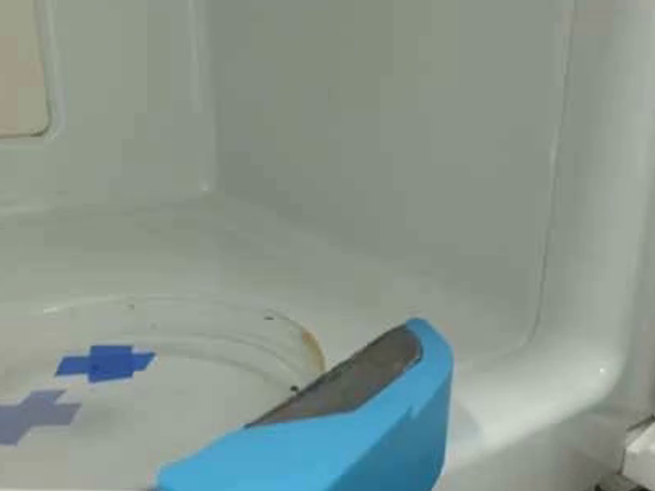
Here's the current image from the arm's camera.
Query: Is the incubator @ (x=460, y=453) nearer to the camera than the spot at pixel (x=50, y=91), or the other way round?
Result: Closer: the incubator @ (x=460, y=453)
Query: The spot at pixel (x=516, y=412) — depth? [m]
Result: The camera is 0.193 m from the spot at pixel (x=516, y=412).
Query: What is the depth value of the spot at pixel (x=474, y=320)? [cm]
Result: 24.3 cm or so.
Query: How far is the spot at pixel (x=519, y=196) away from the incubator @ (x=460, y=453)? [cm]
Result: That's roughly 8.8 cm.
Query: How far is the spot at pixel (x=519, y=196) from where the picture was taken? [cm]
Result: 22.4 cm, roughly.
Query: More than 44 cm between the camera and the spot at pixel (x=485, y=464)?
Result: no
